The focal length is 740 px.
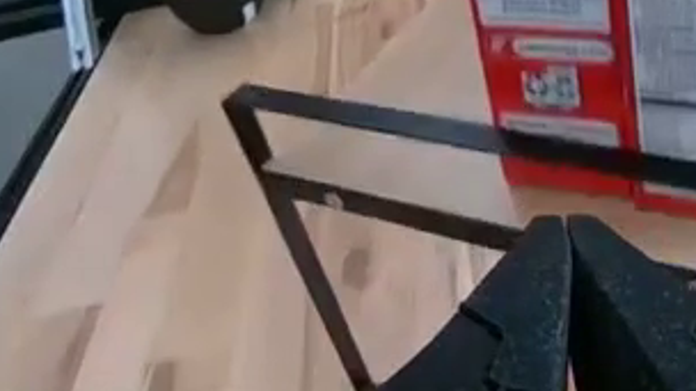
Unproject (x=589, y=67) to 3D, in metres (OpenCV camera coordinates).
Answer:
(0.066, -0.035, 0.194)

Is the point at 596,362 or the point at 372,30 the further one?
the point at 372,30

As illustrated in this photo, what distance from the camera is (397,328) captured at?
0.407 meters

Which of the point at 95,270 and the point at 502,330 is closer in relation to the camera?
the point at 502,330

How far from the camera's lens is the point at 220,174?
0.558m

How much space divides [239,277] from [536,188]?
0.269m

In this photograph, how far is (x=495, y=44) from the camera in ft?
0.680

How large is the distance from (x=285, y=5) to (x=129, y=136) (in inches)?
8.19

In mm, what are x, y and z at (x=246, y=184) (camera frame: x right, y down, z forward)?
(-67, -9, 540)

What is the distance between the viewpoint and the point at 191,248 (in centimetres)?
50.6

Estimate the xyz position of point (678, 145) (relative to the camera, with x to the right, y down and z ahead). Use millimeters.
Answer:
(90, -13, 191)

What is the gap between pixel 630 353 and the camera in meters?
0.068

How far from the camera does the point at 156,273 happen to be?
497 mm

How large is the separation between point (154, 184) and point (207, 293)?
0.132 m

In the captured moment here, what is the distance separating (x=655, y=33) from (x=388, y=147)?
0.411ft

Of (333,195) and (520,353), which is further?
(333,195)

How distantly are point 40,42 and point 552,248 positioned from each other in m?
0.842

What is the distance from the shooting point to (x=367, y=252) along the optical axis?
1.491ft

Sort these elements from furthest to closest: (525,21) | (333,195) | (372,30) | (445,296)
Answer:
(372,30)
(445,296)
(333,195)
(525,21)

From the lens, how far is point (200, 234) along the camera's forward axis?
0.513m

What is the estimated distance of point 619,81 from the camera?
0.627ft

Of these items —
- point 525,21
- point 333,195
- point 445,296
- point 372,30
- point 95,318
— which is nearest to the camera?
point 525,21

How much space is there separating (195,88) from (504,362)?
0.627 meters
